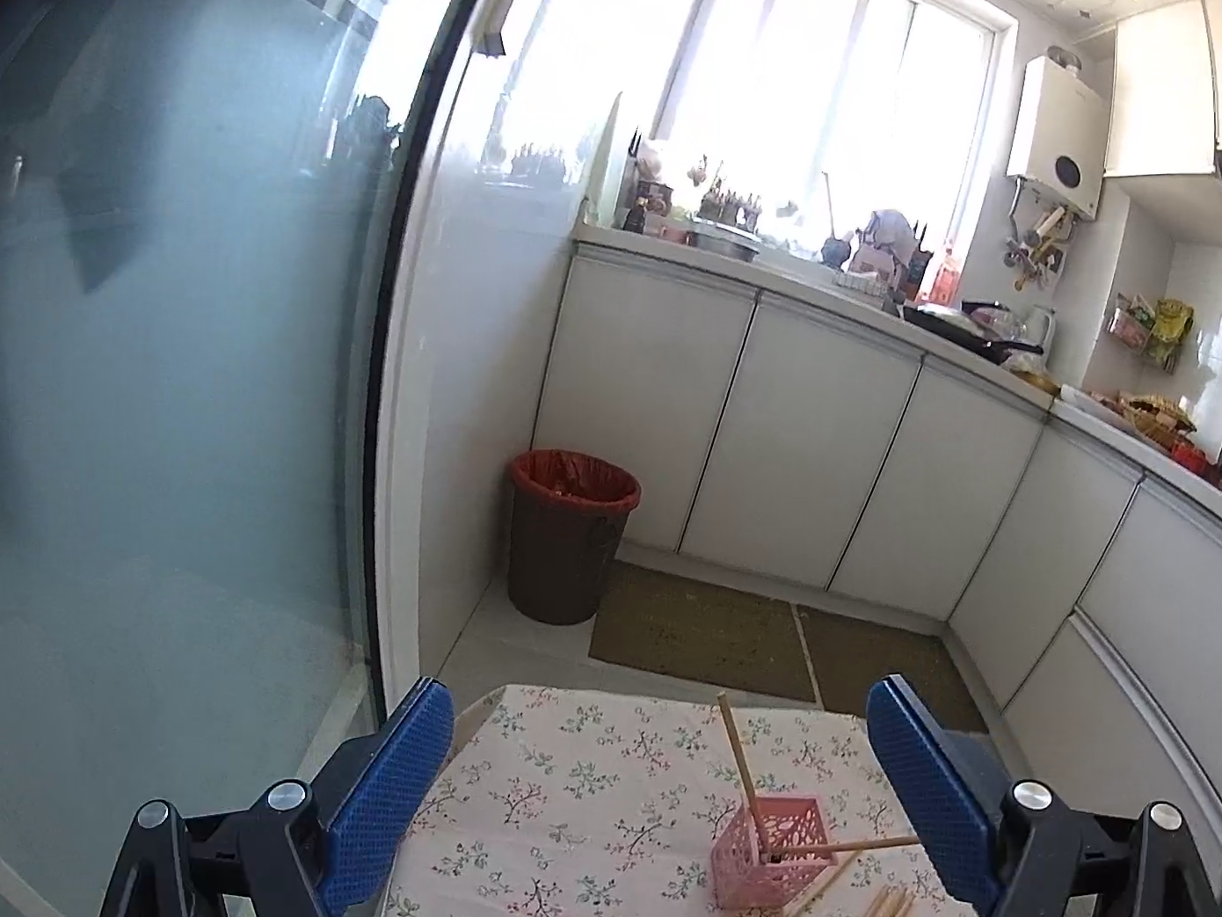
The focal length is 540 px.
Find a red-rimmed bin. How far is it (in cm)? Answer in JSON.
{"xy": [573, 500], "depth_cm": 95.5}
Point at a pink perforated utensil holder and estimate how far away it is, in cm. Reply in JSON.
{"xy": [793, 822], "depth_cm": 43.6}
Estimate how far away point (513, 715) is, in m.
0.555
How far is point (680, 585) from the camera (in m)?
1.366
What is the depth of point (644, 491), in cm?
127.0
